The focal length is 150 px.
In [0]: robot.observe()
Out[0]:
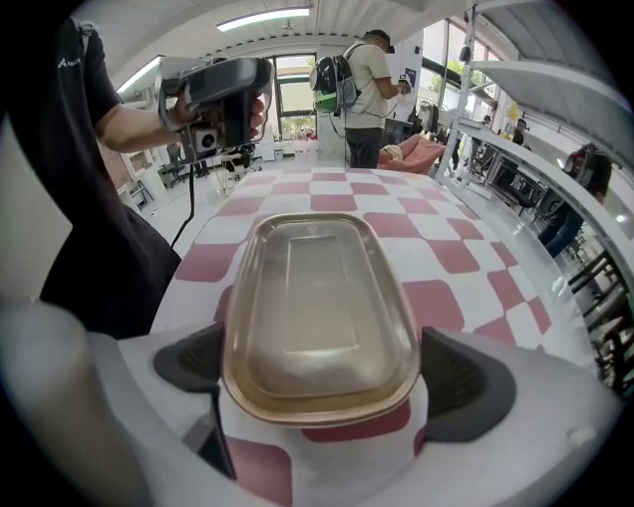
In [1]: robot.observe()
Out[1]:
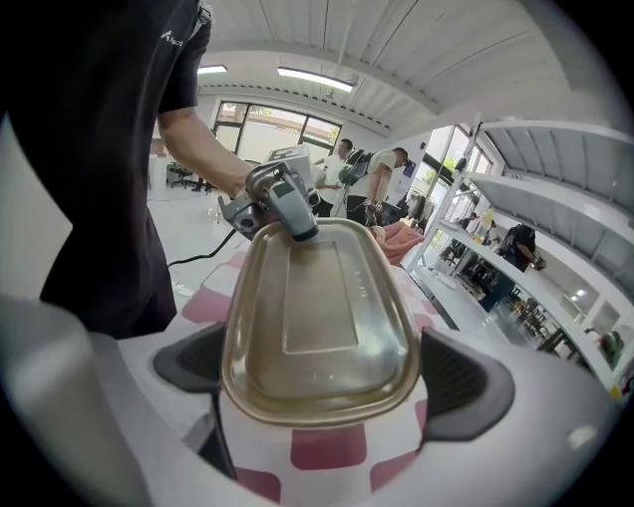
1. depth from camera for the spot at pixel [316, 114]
130.2 inches.
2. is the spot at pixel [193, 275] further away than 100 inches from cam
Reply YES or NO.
NO.
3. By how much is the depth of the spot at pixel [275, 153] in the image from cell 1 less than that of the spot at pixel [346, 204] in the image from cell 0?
2.6 inches.
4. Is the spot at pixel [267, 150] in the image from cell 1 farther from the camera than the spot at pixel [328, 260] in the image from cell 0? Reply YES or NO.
YES.
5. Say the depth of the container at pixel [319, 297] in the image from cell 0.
4.6 inches.
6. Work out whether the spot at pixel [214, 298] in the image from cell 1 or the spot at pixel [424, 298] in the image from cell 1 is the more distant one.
The spot at pixel [424, 298] in the image from cell 1.
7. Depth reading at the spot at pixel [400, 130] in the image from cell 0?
115.9 inches.
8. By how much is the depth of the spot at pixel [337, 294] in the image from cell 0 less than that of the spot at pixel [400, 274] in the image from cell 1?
17.2 inches.
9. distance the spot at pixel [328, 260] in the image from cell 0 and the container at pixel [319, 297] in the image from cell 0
1.4 inches.
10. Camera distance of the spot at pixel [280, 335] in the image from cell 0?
3.9 inches.
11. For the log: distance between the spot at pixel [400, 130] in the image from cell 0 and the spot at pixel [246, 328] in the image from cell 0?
192.8 inches.
